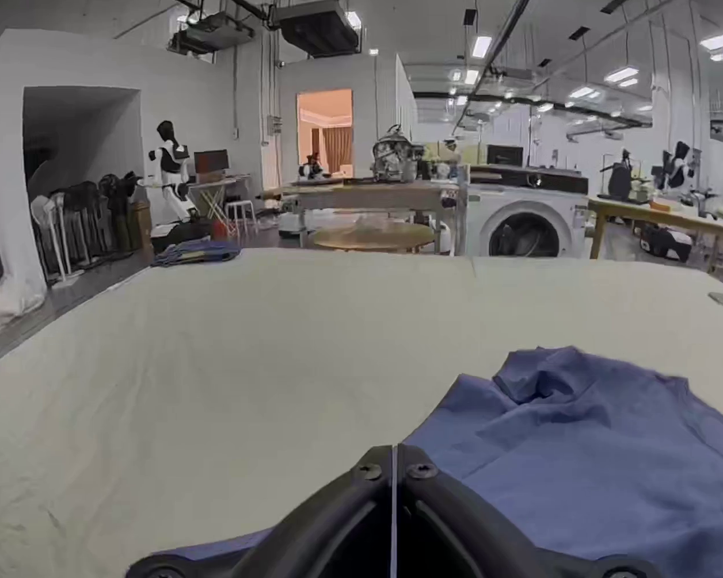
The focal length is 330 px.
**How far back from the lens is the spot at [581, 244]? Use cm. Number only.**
133.4

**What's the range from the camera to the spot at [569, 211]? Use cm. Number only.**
129.0

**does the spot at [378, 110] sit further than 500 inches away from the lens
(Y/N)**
N.

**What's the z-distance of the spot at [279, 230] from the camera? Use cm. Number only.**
402.3

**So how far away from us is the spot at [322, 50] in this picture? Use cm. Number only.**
517.8

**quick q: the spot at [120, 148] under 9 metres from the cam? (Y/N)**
Y.

